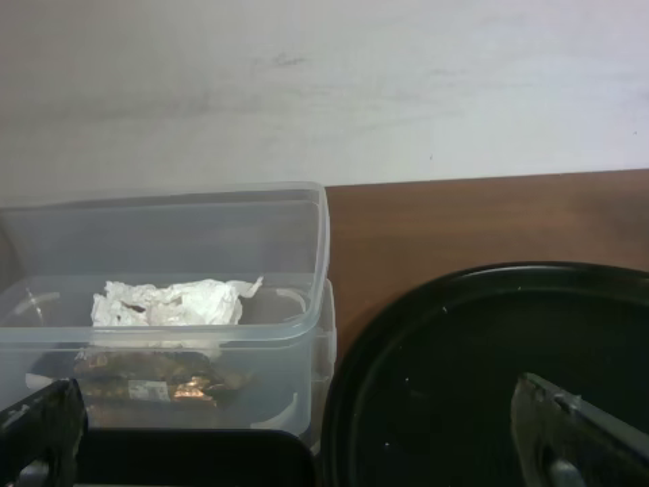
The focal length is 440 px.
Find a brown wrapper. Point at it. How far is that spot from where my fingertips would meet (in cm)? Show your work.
Where the fingertips would meet: pixel (296, 400), depth ≈ 9.5 cm
Brown wrapper: pixel (145, 386), depth ≈ 24.3 cm
Ahead = object depth − fingertip depth = 24.3 − 9.5 = 14.8 cm
Right of the fingertips ≈ -8.6 cm
Down from the fingertips ≈ 4.5 cm
Straight-line distance = √(ahead² + right² + down²) = √(14.8² + (-8.6)² + 4.5²) = 17.7 cm
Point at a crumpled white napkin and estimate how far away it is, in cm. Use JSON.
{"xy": [172, 305], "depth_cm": 34.6}
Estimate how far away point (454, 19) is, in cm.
51.7
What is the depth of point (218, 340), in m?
0.217
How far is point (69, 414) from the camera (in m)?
0.089
